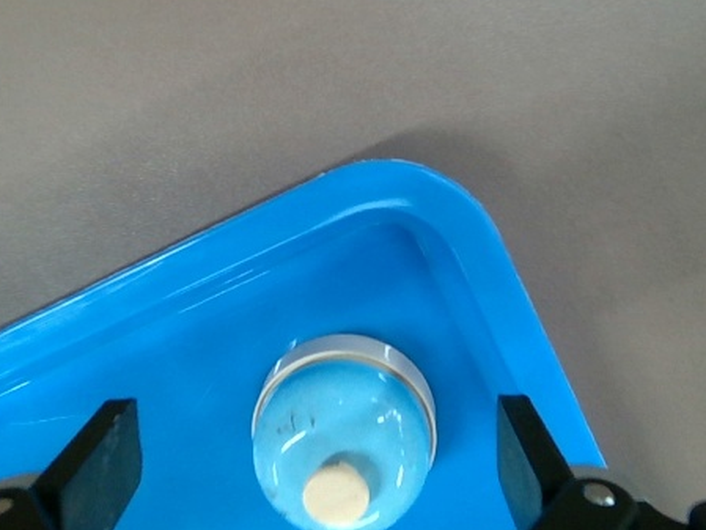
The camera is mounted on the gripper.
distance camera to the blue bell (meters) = 0.185
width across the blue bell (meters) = 0.060
